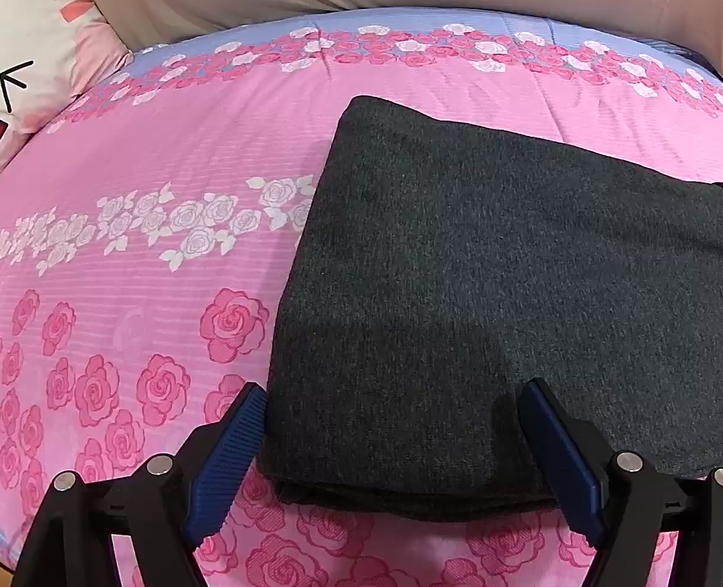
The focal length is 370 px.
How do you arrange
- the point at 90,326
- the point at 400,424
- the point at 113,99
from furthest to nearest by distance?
the point at 113,99
the point at 90,326
the point at 400,424

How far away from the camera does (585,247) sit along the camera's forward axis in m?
0.142

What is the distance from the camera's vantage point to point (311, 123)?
269mm

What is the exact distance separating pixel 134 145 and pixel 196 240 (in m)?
0.178

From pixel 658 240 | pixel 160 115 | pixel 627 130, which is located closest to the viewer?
pixel 658 240

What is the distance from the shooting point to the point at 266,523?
5.06 inches

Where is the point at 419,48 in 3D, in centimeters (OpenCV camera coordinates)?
(5.7, -26.8, 33.9)

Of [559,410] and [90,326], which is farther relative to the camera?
[90,326]

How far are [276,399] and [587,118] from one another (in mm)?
326

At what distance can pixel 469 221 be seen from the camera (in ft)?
0.507

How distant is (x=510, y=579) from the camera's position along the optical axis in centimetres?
10.4

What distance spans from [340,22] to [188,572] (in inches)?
21.29

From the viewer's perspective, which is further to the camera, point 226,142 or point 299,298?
point 226,142

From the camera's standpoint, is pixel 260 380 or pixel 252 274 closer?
pixel 260 380

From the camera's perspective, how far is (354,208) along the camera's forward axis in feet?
0.536

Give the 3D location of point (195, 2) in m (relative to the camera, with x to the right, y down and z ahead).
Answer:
(-0.269, -0.442, 0.400)

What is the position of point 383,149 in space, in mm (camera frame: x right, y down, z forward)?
(11, -75, 183)

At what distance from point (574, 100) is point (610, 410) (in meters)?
0.303

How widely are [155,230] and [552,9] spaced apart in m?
0.552

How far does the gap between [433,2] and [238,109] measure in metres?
0.331

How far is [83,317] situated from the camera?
19.0cm

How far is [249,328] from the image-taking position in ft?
0.583

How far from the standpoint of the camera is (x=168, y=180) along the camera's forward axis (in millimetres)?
250
